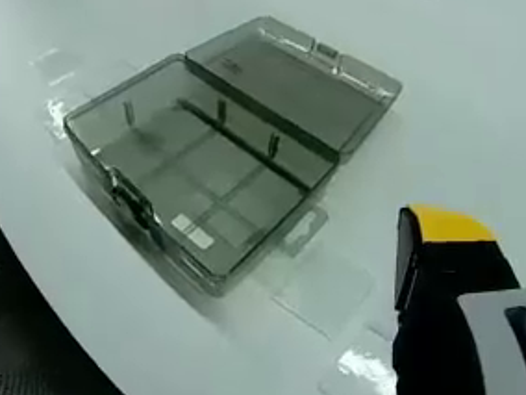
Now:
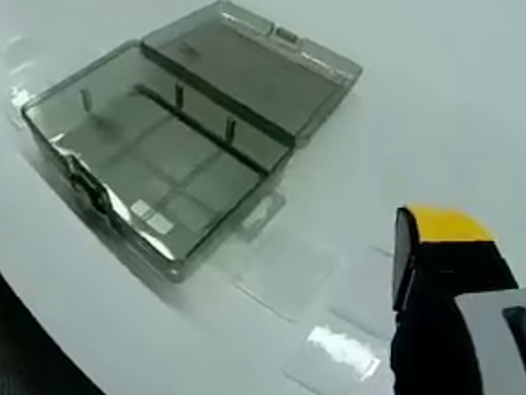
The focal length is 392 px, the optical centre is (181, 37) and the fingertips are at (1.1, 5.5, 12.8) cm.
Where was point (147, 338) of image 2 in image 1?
[183, 352]
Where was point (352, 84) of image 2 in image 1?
[392, 101]
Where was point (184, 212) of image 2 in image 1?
[225, 227]
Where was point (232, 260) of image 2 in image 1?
[274, 276]
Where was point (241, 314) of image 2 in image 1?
[280, 329]
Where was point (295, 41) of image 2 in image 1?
[335, 57]
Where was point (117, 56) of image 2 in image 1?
[160, 70]
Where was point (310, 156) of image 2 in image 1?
[352, 173]
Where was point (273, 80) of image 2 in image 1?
[315, 96]
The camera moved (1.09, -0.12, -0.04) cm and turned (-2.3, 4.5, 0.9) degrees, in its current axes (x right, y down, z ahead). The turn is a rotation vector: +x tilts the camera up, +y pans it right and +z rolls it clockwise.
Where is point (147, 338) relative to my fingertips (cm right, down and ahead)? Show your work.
Match in image 1: (183, 352)
Lens distortion: too large to triangulate
Estimated depth: about 17.9 cm
Right of the camera: about -2.0 cm
Down from the camera: about 17.7 cm
From the fingertips = (right, down, depth) - fingertips = (-2.0, 17.7, 17.9) - (1.1, 5.5, 12.8) = (-3.1, 12.2, 5.1) cm
If I closed now, would that point be between the fingertips? no
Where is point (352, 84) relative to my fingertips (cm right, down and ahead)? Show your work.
Match in image 1: (392, 101)
Lens distortion: too large to triangulate
Estimated depth: about 31.4 cm
Right of the camera: about 14.7 cm
Down from the camera: about 4.1 cm
From the fingertips = (right, down, depth) - fingertips = (14.7, 4.1, 31.4) - (1.1, 5.5, 12.8) = (13.6, -1.4, 18.6) cm
If I closed now, would that point be between the fingertips? no
